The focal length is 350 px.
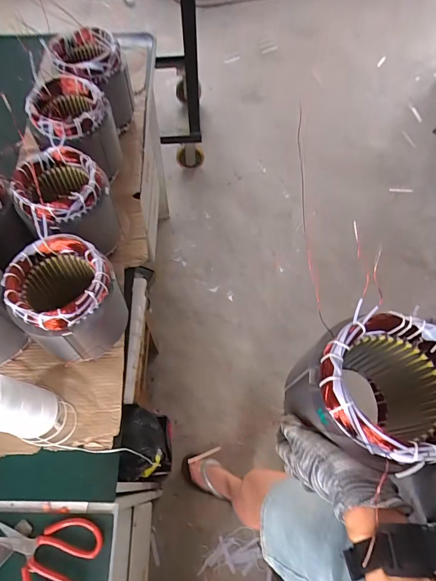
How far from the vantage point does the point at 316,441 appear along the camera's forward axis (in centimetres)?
32.6

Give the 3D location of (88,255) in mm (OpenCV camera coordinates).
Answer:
(-184, -48, 498)

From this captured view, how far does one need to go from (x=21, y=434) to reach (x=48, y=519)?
128mm

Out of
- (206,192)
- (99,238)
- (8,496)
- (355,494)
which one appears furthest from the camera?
(206,192)

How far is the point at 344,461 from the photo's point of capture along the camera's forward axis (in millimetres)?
303

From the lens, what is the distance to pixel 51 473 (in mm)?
490

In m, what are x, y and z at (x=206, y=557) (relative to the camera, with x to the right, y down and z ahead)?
(-0.036, 0.838, 1.013)

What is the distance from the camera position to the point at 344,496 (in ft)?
0.928

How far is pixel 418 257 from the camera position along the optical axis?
1.651 meters

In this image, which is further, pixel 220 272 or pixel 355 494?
pixel 220 272

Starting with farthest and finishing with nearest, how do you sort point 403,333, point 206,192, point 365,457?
1. point 206,192
2. point 403,333
3. point 365,457

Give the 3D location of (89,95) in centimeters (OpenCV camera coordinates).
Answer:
(-24.0, -35.7, 68.4)

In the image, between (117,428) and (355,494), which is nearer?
(355,494)

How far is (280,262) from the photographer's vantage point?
1.580 m

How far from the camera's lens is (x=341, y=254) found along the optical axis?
1635mm

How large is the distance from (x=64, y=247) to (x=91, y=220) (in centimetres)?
13.3

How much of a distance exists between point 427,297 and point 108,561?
5.439 ft

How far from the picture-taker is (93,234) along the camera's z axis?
2.113 ft

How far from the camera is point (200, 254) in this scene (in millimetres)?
1571

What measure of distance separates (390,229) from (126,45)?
1322mm

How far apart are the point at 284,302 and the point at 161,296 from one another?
1.671 feet

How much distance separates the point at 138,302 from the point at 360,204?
1.280 m

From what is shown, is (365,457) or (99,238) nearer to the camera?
(365,457)
